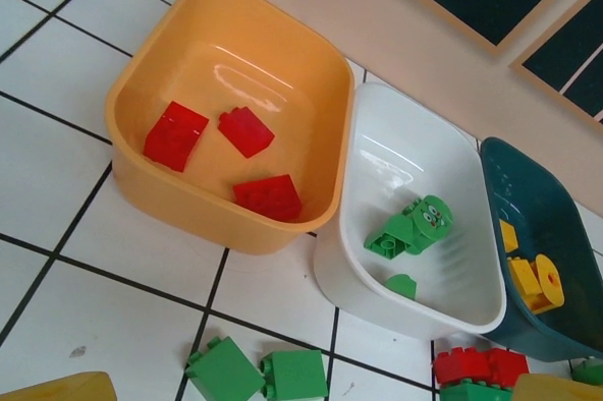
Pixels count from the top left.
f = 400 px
Hit the white container near 407,155 sideways toward the nearest side edge of the frame. Which way is that, right or left? -> Right
Hand placement for shoving the dark green lego near 222,374 toward the gripper: right or left side of it, from the camera's view? -> Left
